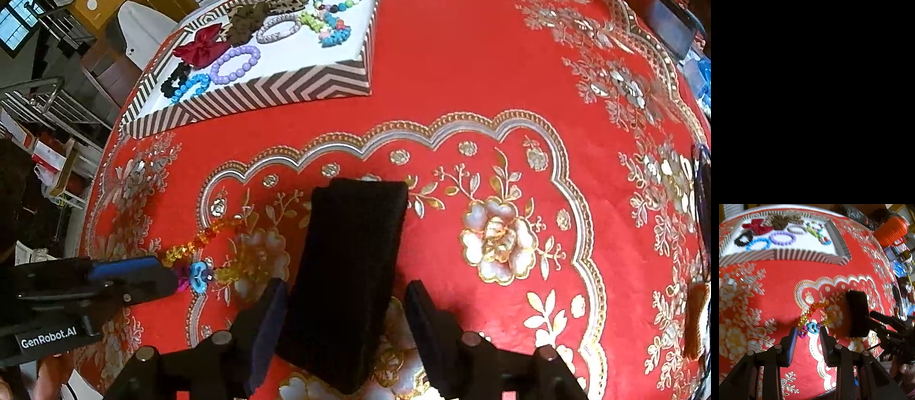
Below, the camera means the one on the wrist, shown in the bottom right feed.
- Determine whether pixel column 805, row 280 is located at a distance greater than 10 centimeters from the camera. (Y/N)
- Y
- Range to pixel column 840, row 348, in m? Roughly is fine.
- It's 0.08 meters away.
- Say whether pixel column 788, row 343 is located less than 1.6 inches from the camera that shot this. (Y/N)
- N
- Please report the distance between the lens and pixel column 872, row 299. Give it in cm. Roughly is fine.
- 25 centimeters or so.
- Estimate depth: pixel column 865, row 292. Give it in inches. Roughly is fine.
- 10 inches.
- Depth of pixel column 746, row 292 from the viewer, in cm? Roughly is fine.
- Approximately 13 centimeters.
